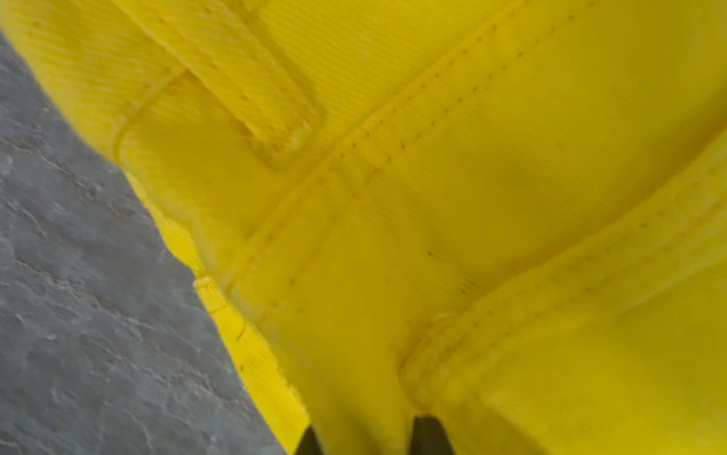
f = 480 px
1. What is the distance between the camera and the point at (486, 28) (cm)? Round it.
about 10cm
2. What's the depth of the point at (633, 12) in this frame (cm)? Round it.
about 10cm
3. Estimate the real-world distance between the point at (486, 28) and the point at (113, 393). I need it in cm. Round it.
about 16cm
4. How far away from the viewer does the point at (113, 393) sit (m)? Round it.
about 0.17m
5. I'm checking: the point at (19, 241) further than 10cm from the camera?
yep
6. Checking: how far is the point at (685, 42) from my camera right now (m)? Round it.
about 0.10m
